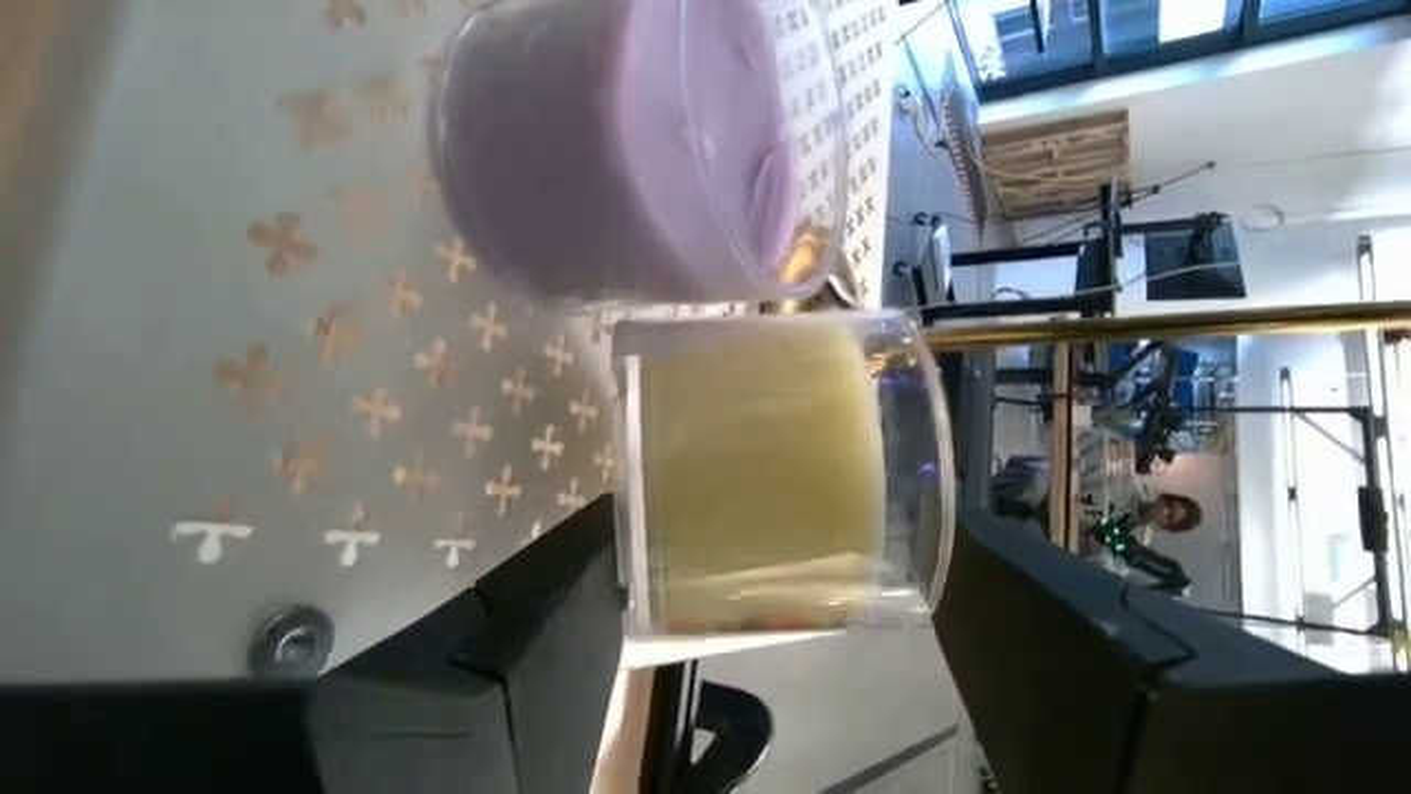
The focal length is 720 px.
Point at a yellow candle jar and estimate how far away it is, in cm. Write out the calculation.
Location: (785, 481)
Edge pixels: (619, 479), (950, 466)
Size in pixels = √((950 - 619)² + (479 - 466)²) = 331 px
True size ≈ 4.4 cm
Distance from the camera = focal length × true size / size in pixels = 720 × 4.4 / 331 = 9.6 cm
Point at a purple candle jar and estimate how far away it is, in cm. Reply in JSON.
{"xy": [640, 151], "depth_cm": 8.9}
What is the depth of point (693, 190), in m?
0.095
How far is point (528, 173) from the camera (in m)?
0.096
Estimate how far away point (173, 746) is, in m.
0.035
